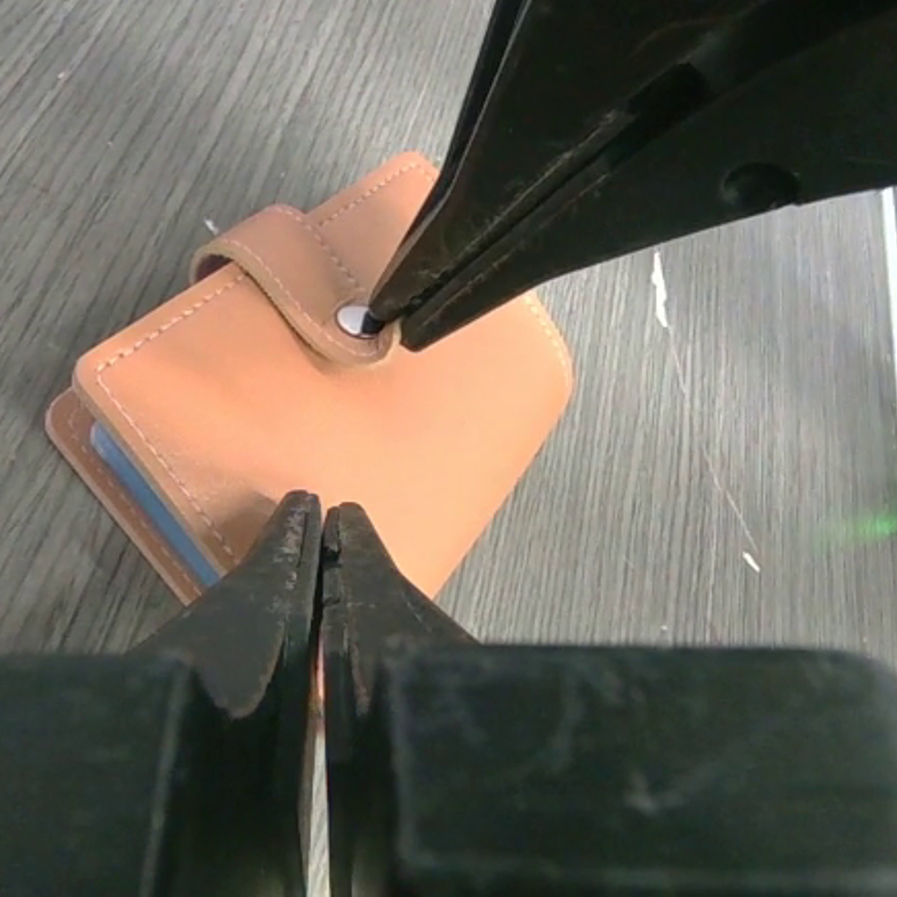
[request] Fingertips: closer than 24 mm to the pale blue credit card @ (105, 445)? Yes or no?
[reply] No.
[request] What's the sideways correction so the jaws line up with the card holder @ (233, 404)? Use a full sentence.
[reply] The left/right displacement of the card holder @ (233, 404) relative to the tool tip is 14 mm left.
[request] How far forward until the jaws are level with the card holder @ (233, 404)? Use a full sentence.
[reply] The approach-axis offset between the TCP and the card holder @ (233, 404) is 16 mm.
